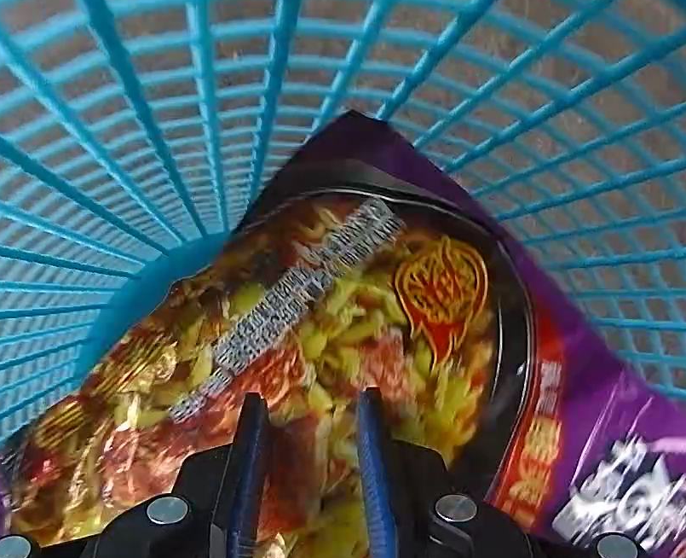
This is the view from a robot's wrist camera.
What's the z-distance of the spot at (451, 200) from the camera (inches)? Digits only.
4.5
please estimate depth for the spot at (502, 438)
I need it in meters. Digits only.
0.107
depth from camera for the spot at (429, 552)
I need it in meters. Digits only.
0.069
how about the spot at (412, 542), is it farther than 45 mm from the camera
yes
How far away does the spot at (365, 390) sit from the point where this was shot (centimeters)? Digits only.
10.6
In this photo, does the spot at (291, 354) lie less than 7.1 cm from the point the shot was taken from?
no
